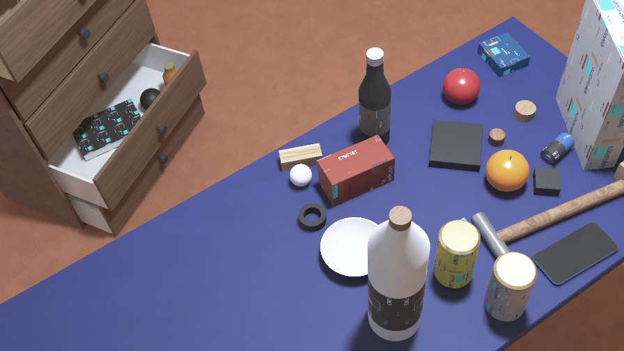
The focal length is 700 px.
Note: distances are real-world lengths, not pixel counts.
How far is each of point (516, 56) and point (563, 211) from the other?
0.39 meters

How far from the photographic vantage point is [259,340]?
45.75 inches

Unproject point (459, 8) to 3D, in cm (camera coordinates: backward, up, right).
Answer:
(-255.3, 61.2, 54.1)

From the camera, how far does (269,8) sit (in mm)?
2624

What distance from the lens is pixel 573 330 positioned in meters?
1.80

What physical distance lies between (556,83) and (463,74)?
217mm

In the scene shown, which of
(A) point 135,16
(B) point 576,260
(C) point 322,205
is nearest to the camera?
(B) point 576,260

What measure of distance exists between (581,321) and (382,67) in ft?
3.26

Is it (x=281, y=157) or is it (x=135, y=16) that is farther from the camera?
(x=135, y=16)

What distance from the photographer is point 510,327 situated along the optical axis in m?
1.15

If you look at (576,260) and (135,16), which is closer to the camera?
(576,260)

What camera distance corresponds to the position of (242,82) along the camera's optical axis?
2405 millimetres

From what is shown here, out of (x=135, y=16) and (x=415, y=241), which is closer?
(x=415, y=241)

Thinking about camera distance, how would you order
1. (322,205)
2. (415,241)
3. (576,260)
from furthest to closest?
(322,205), (576,260), (415,241)

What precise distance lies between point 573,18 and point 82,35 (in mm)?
1682

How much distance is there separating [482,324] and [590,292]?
2.770ft

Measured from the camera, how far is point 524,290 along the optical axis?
1061mm

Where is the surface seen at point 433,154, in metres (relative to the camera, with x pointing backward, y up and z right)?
(-1.339, 0.041, 0.233)

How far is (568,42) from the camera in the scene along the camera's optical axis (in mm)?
2411

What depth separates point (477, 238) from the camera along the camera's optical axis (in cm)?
110.9

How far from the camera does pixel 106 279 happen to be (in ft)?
4.11

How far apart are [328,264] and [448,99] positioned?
455mm

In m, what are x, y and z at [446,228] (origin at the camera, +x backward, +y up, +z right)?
(-1.124, -0.085, 0.216)
